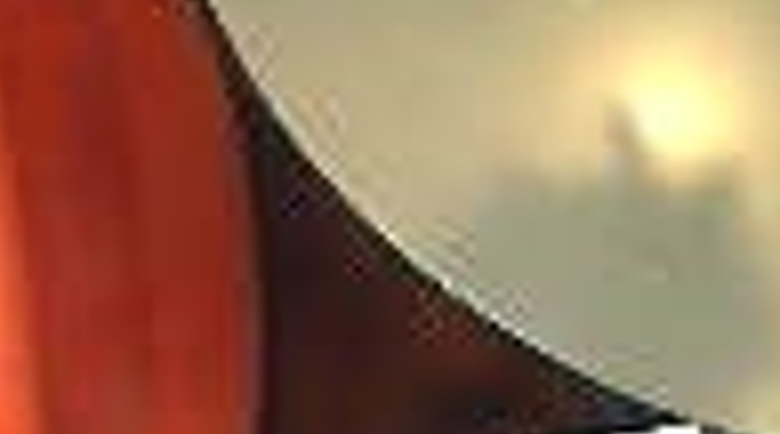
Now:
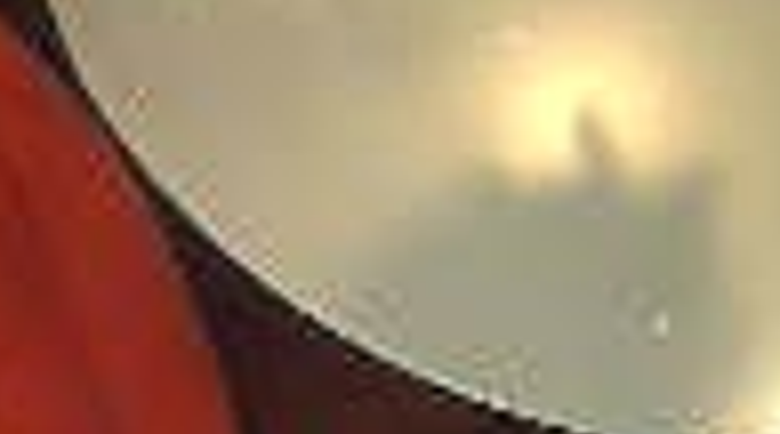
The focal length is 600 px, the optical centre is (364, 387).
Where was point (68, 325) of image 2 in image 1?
[127, 188]
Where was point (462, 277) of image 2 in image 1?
[492, 199]
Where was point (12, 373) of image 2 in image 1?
[64, 219]
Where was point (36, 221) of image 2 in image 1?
[119, 84]
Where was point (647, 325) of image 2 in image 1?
[648, 283]
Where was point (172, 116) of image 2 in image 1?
[269, 1]
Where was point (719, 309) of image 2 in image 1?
[719, 286]
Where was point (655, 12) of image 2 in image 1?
[724, 4]
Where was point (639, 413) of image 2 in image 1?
[622, 363]
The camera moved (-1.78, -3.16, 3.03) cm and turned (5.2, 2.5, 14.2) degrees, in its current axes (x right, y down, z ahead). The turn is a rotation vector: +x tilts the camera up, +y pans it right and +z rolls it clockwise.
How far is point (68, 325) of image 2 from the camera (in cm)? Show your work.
Match in image 1: (127, 188)
Lens distortion: too large to triangulate
Depth: about 78.3 cm
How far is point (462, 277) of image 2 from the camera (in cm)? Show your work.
Match in image 1: (492, 199)
Lens distortion: small
Without the rotation = (492, 199) rotated by (-5.2, -2.5, -14.2) degrees = (421, 236)
Parallax in x = 421 - 462 = -41 px
Pixels from centre = 421 - 364 = 57 px
Depth = (focal length * move right - pixels from centre * move ahead) / parallax = (600 * (-1.78) - 57 * 3.03) / (-41) = (-1068 - 172.71) / (-41) = -1240.71 / (-41) = 30.3 cm
